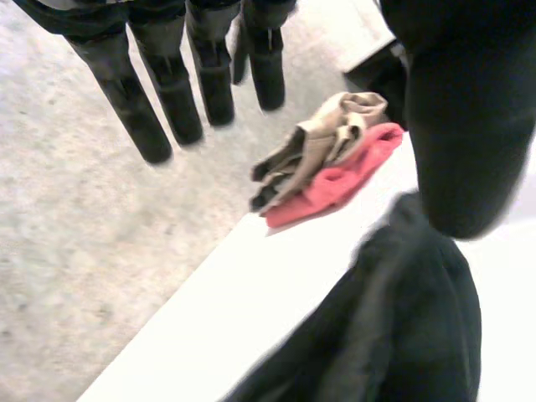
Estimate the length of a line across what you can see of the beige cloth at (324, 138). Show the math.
Actual size ≈ 27.2 cm
Edge pixels: (256, 195), (378, 95)
Apparent size = sqrt((378 - 256)^2 + (195 - 95)^2) = 158 px
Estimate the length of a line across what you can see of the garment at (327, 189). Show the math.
Actual size ≈ 25.6 cm
Edge pixels: (282, 226), (401, 129)
Apparent size = sqrt((401 - 282)^2 + (226 - 129)^2) = 154 px
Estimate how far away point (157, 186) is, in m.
0.731
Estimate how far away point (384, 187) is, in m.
0.447
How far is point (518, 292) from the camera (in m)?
0.195
